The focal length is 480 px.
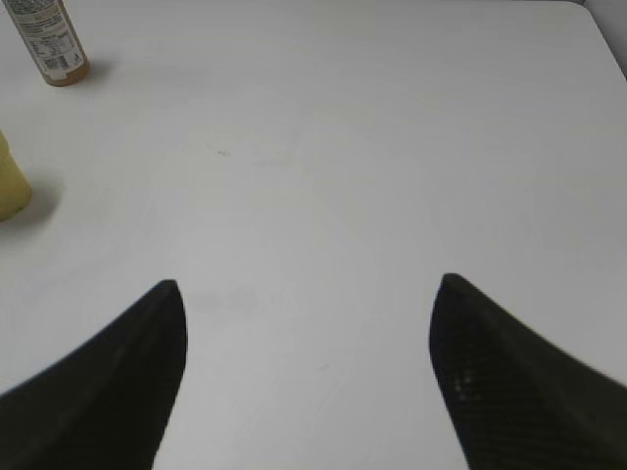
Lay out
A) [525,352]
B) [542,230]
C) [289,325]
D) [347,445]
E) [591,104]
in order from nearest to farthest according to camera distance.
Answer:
[525,352] → [347,445] → [289,325] → [542,230] → [591,104]

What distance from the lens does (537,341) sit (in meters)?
0.090

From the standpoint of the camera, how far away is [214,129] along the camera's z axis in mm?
472

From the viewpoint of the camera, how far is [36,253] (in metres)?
0.390

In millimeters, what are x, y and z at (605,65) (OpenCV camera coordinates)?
(308, -161, 514)

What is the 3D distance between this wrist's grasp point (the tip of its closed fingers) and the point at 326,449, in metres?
0.212

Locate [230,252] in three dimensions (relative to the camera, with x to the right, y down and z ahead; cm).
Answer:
(-6.8, 2.8, 38.6)

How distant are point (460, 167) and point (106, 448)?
1.315ft

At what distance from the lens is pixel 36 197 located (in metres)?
0.425

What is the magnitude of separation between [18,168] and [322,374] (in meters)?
0.305

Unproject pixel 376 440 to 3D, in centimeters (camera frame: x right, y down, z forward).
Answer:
(3.8, 13.9, 30.0)

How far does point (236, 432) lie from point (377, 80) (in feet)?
1.197

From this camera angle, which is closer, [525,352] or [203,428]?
[525,352]

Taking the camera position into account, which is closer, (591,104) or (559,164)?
(559,164)

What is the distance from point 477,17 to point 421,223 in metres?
0.317

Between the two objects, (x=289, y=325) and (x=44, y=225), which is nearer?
(x=289, y=325)

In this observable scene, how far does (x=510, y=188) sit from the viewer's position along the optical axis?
417 mm

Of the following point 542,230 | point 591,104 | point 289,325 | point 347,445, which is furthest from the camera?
point 591,104

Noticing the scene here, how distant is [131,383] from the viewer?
86 mm

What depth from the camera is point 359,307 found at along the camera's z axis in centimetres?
35.3

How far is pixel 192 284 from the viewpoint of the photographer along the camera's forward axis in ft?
1.210

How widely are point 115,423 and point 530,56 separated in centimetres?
56.0

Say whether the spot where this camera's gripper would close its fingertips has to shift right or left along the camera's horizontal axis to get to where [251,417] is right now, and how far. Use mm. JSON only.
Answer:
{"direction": "left", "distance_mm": 40}

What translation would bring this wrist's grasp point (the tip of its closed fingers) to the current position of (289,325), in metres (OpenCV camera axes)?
(-0.018, 0.053, 0.225)

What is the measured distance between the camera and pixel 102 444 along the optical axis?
7.3 centimetres

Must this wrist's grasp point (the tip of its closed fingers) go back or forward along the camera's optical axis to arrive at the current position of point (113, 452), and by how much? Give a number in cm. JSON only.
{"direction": "back", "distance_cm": 4.4}

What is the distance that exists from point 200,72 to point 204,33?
7.4 cm
